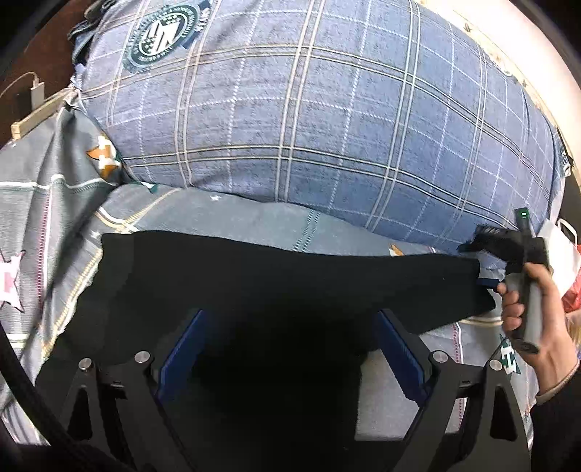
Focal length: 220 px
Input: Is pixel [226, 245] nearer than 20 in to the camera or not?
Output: yes
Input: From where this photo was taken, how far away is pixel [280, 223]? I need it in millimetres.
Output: 294 mm
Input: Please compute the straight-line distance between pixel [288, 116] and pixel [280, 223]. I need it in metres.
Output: 0.147 m
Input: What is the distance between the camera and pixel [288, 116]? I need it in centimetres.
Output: 26.0 cm
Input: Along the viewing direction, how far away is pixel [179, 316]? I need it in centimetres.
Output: 17.2 cm
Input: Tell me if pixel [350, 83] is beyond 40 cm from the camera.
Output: no
